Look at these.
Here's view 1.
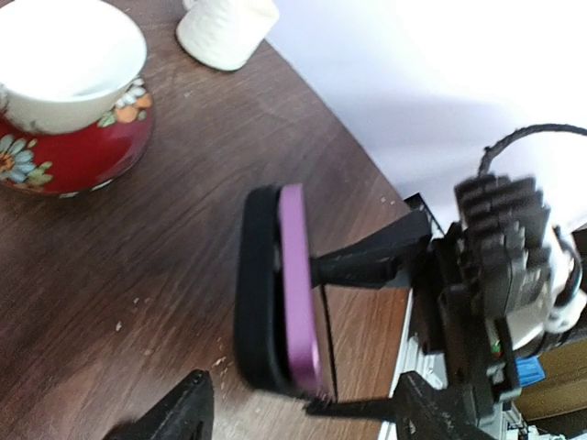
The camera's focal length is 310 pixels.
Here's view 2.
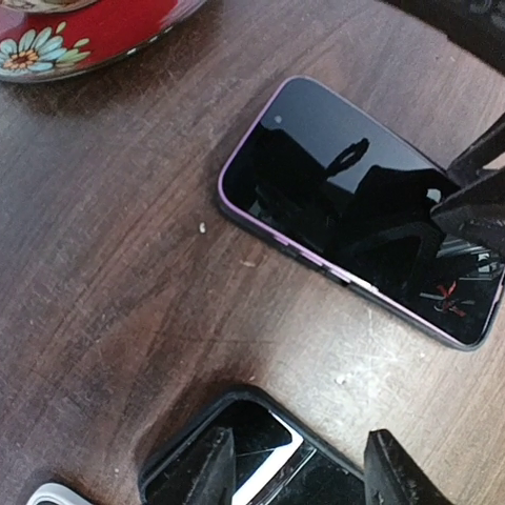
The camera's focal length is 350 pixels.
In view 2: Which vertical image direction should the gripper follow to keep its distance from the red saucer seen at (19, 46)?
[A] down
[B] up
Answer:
A
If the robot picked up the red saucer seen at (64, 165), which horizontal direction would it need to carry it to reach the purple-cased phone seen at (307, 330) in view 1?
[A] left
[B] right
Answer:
B
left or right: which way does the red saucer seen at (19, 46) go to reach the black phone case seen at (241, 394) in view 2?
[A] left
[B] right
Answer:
B
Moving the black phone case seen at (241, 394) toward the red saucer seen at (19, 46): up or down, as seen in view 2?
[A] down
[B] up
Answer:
B
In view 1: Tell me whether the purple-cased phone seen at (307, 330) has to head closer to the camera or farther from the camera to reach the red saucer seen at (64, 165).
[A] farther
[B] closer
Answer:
A
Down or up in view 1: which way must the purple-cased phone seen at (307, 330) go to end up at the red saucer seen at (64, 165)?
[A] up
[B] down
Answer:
A
